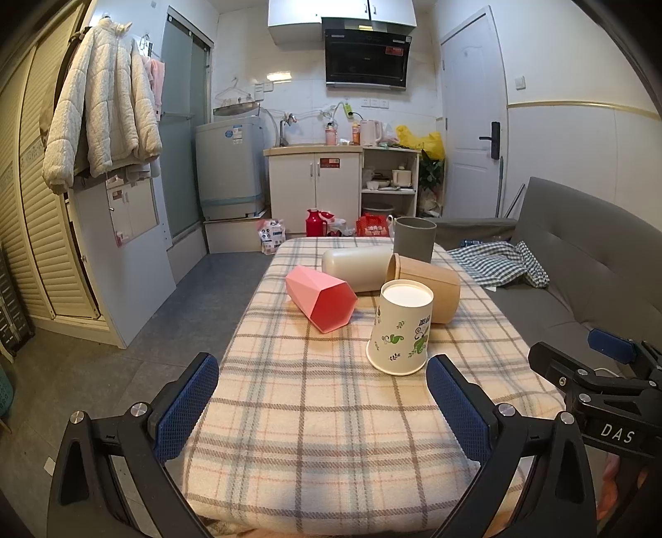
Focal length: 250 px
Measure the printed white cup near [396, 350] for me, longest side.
approximately 10.2 cm

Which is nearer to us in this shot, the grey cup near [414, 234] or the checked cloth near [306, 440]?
the checked cloth

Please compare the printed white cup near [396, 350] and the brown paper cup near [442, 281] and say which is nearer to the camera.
the printed white cup

